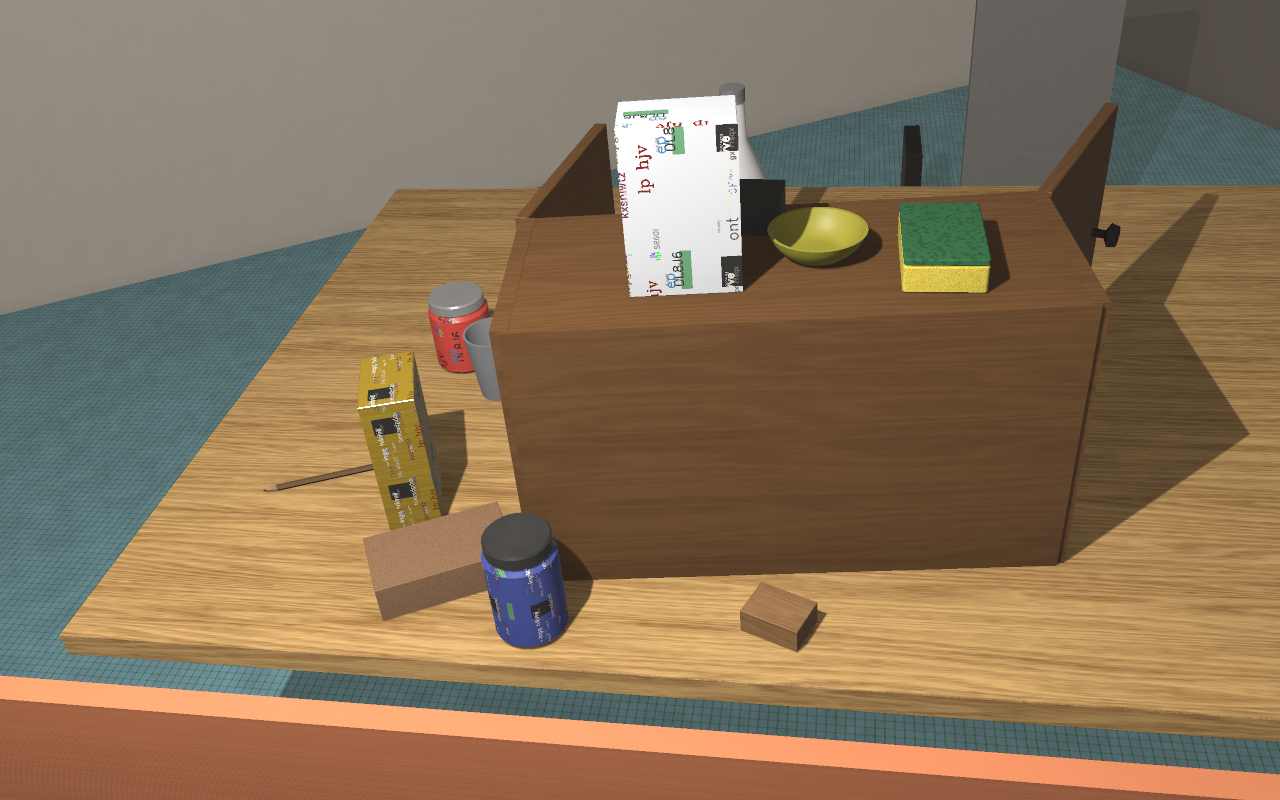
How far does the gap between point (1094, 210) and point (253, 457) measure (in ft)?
3.297

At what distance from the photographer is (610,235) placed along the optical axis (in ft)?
3.594

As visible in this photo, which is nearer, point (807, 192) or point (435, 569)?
point (435, 569)

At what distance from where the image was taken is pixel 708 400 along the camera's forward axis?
3.263 ft

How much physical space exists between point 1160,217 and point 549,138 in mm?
2598

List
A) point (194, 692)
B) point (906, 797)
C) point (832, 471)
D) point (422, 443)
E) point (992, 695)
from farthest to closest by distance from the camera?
point (422, 443)
point (832, 471)
point (992, 695)
point (194, 692)
point (906, 797)

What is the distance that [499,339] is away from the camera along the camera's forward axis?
3.170ft

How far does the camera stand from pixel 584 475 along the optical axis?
3.438 ft

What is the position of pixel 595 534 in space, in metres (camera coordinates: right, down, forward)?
(-0.042, 0.128, 1.089)

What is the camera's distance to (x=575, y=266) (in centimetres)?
105.0

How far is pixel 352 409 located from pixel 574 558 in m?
0.432

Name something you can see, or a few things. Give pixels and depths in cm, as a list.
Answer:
- box (400, 439): 113.6 cm
- jar (453, 321): 139.6 cm

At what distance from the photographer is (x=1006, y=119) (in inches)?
112.94

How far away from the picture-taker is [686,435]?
3.337ft

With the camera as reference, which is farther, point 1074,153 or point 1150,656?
point 1074,153

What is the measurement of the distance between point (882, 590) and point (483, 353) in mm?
539

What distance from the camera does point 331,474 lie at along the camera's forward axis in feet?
4.211

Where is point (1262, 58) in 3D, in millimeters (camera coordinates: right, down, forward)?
(2113, -1159, 3896)
